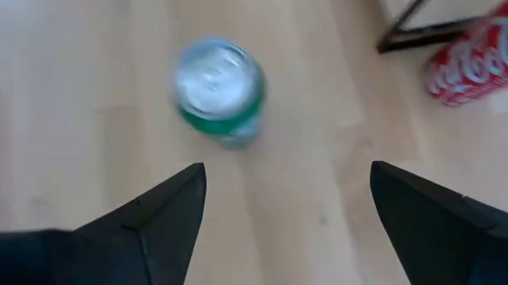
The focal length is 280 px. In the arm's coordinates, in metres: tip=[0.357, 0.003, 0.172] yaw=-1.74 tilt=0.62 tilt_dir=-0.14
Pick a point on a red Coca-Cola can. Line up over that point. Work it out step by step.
Red Coca-Cola can: at (483, 62)
Going straight down, the gripper lands at: (274, 194)
Gap right in the picture ≈ 0.172 m
Gap up in the picture ≈ 0.102 m
Picture right, in the arm's axes = (cos(yaw), sin(yaw)) = (cos(-1.74), sin(-1.74)) = (-0.168, -0.986)
Picture up, in the arm's axes = (-sin(yaw), cos(yaw)) = (0.986, -0.168)
Move = gap right × picture right + gap up × picture up = 0.172 × (-0.168, -0.986) + 0.102 × (0.986, -0.168) = (0.072, -0.187) m
Target = tip + move = (0.357, 0.003) + (0.072, -0.187) = (0.429, -0.184) m
Distance to move = √(0.072² + (-0.187)²) = 0.200 m
Lined up before the move (within 0.02 m)? 0.200 ≥ 0.02, so no
